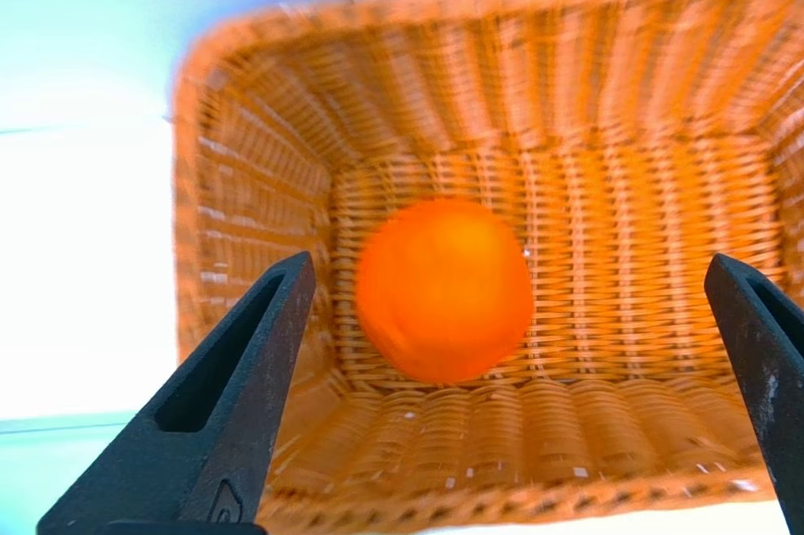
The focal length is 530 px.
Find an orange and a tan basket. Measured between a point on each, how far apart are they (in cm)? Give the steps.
Orange: at (445, 301), depth ≈ 19.9 cm
Tan basket: at (674, 130), depth ≈ 26.7 cm
Difference in the image plane ≈ 14.2 cm
Depth difference = 26.7 - 19.9 = 6.8 cm
Total distance = √(difference in the image plane² + depth difference²) = √(14.2² + 6.8²) = 15.7 cm
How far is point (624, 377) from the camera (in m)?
0.26
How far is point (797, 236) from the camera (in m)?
0.25
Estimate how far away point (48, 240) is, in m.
0.30
